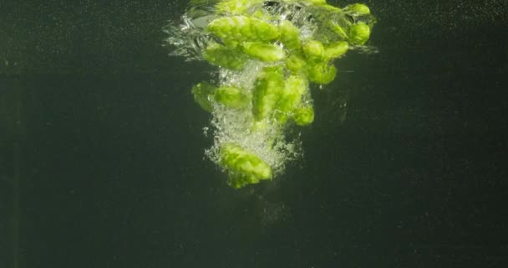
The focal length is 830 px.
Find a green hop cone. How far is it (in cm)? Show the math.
Position in the image: (242, 29)
Edges: (207, 27), (279, 32)
Size in the image = sqrt((279 - 207)**2 + (32 - 27)**2) = 72 px
Real size ~ 4.8 cm
Depth = focal length * real size / size in the image = 830 * 4.8 / 72 = 55.3 cm
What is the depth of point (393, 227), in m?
0.620
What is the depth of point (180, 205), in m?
0.618
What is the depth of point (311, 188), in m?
0.613
